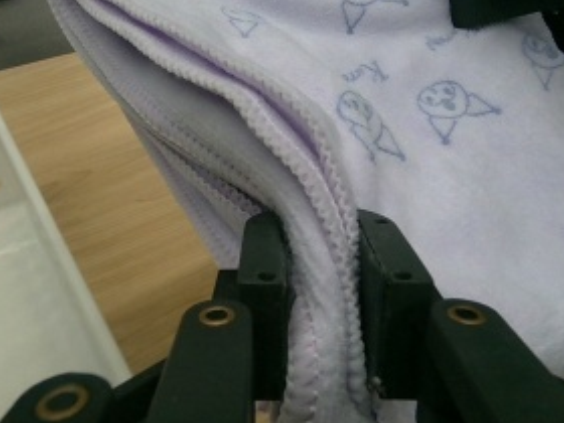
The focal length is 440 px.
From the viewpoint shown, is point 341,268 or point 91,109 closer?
point 341,268

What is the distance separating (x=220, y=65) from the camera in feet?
0.322

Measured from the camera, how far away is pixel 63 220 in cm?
30.6

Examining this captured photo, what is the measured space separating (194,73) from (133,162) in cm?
27.5

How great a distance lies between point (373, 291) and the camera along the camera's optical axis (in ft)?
0.271

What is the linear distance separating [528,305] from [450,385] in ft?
0.237

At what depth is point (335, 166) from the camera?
9.7cm

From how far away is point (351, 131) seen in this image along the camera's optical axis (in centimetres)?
12.0

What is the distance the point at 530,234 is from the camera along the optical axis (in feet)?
0.449

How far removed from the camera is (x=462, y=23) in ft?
0.585

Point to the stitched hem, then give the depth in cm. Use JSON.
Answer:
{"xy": [325, 272], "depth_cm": 9.0}

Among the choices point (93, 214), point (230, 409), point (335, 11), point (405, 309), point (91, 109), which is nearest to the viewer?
point (230, 409)

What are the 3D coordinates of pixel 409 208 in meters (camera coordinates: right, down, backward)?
(0.035, -0.001, -0.119)

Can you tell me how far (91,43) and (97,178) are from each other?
23.7cm

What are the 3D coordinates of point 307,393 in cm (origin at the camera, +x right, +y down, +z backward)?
(0.5, 3.4, -8.0)

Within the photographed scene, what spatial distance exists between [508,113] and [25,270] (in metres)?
0.279

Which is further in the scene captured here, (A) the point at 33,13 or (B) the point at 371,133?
(A) the point at 33,13

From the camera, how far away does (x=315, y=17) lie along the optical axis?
167 mm
